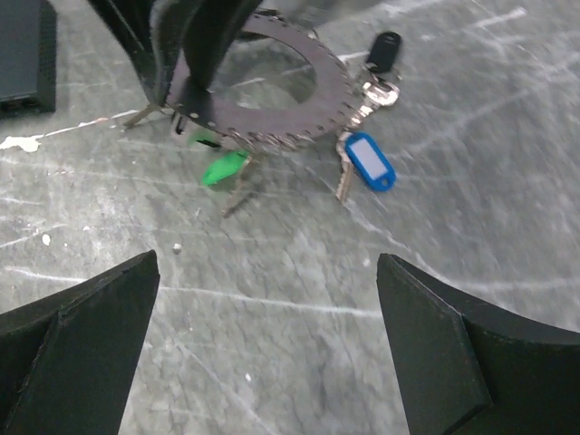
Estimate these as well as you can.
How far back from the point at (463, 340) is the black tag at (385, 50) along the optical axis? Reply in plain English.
Estimated 23.4 cm.

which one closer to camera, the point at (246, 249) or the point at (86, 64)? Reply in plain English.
The point at (246, 249) is nearer.

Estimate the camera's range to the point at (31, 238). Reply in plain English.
The depth is 27.6 cm.

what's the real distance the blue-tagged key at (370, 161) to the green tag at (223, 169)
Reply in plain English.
About 10.4 cm, straight-line.

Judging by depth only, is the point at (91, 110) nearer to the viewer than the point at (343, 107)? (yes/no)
No

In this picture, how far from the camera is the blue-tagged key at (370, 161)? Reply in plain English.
Approximately 28.0 cm.

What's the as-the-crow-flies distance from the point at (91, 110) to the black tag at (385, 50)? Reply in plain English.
My estimate is 23.8 cm.

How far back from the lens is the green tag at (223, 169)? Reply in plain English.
27.3 cm from the camera.

